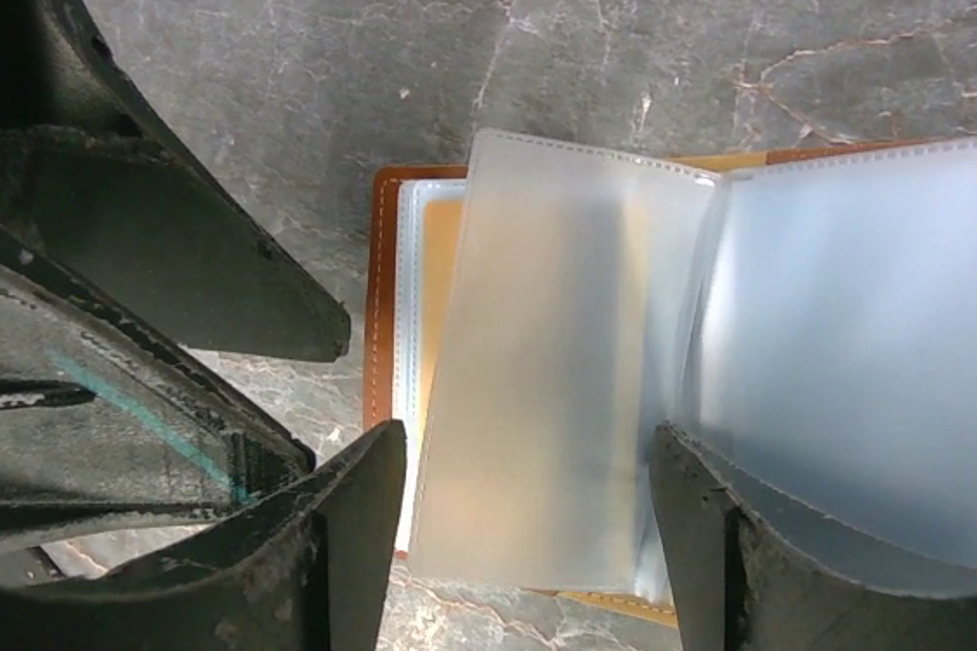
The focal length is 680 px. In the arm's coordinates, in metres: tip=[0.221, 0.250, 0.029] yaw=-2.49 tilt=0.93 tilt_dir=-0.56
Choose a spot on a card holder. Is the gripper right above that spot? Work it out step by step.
Card holder: pixel (566, 348)
Spot straight below the gripper: (525, 438)
Gap right in the picture ≈ 0.010 m
Gap up in the picture ≈ 0.019 m
Picture right, in the arm's axes = (cos(yaw), sin(yaw)) = (cos(-2.49), sin(-2.49)) = (-0.795, -0.606)
Picture up, in the arm's axes = (-sin(yaw), cos(yaw)) = (0.606, -0.795)
Move = gap right · picture right + gap up · picture up = 0.010 · (-0.795, -0.606) + 0.019 · (0.606, -0.795) = (0.004, -0.021) m
New position = tip + move = (0.221, 0.250) + (0.004, -0.021) = (0.225, 0.229) m
Length of the move = √(0.004² + (-0.021)²) = 0.021 m
Lined up (within 0.02 m)? 0.021 ≥ 0.02, so no
